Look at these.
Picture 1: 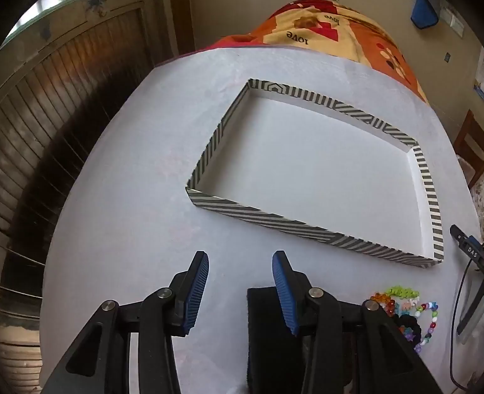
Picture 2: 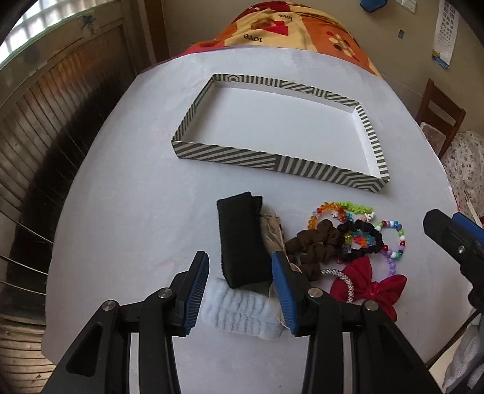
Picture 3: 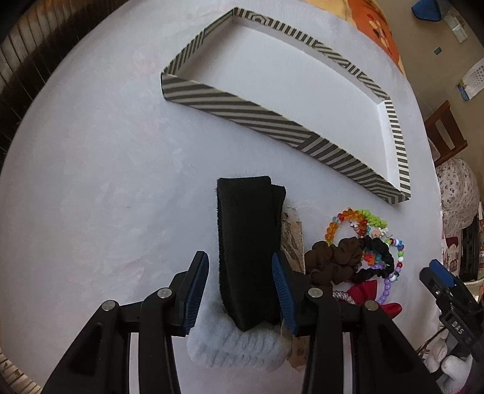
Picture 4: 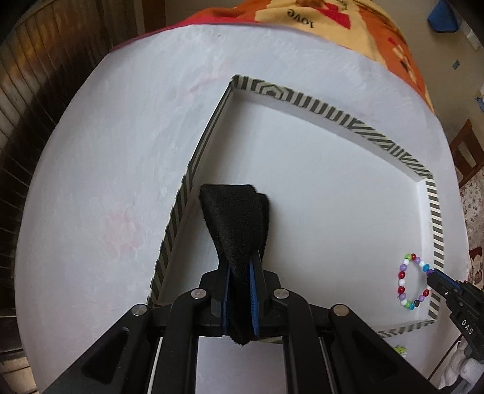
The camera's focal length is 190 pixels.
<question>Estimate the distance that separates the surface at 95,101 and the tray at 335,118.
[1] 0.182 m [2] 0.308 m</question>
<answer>2</answer>
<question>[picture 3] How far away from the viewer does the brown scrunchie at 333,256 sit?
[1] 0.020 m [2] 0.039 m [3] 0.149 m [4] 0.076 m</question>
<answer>3</answer>
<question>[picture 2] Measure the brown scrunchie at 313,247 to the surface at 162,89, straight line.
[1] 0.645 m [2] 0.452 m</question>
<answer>2</answer>
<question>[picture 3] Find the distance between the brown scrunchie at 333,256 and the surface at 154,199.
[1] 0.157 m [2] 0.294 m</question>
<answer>1</answer>
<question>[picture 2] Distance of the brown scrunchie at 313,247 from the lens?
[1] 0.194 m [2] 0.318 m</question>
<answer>1</answer>
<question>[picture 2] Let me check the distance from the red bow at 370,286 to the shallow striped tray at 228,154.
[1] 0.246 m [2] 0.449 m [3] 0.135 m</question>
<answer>1</answer>
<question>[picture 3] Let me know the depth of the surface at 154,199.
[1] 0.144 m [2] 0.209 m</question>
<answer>1</answer>
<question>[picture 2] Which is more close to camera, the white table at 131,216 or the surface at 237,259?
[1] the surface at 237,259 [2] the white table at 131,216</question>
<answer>1</answer>
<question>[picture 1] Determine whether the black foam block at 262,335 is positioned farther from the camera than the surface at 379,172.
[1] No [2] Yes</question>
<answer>1</answer>
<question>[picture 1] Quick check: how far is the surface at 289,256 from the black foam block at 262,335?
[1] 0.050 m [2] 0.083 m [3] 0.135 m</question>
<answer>2</answer>
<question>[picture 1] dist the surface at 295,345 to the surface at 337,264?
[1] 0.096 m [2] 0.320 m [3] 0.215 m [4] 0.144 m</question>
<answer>1</answer>
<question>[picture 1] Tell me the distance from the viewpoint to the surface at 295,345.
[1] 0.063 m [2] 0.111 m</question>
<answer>2</answer>
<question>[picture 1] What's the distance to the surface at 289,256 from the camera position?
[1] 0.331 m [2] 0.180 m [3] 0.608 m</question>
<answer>2</answer>
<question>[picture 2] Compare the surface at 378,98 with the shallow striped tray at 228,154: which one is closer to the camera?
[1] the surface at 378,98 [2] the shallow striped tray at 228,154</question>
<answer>2</answer>
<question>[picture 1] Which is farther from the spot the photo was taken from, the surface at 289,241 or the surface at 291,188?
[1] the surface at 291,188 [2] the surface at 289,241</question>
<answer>1</answer>
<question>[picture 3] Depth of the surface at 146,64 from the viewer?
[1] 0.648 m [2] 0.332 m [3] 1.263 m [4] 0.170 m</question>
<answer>4</answer>
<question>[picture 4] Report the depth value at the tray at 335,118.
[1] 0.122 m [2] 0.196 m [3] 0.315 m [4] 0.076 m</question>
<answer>2</answer>
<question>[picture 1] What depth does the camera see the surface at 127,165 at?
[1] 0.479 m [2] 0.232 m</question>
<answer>2</answer>
